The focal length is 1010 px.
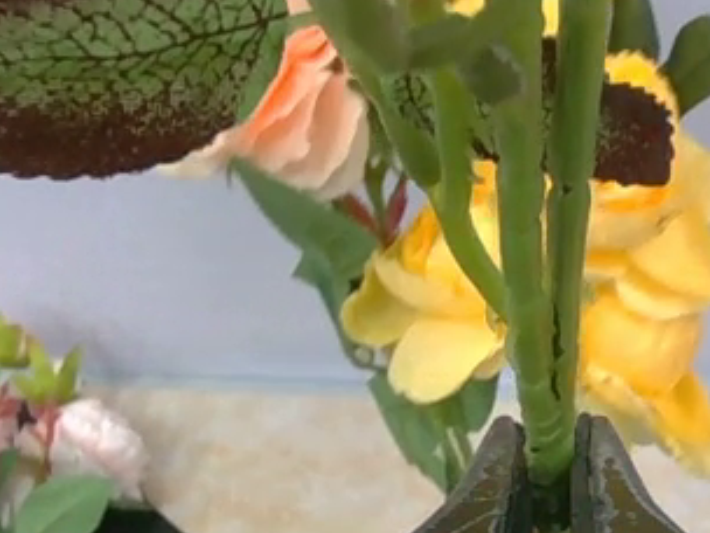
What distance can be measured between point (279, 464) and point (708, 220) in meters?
0.44

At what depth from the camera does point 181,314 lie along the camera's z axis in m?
0.65

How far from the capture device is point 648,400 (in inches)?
9.27

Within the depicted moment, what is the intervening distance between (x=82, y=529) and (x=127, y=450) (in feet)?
0.16

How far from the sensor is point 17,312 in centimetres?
66.9

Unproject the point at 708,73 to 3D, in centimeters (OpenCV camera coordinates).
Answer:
(9.2, -5.1, 25.3)

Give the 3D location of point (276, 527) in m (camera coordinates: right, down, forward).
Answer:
(-0.042, 0.148, 0.595)

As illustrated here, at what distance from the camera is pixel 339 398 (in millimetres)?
647

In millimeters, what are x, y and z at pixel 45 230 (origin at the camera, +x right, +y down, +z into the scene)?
(-165, -19, 610)

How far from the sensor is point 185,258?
60.7 cm

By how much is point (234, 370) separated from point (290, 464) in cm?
8.0

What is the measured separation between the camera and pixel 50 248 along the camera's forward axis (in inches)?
24.42

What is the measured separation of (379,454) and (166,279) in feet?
0.52

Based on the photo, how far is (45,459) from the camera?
58.5 centimetres

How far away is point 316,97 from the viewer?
228 mm

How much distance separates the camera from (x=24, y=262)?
0.63m

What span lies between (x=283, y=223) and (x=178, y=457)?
16.43 inches
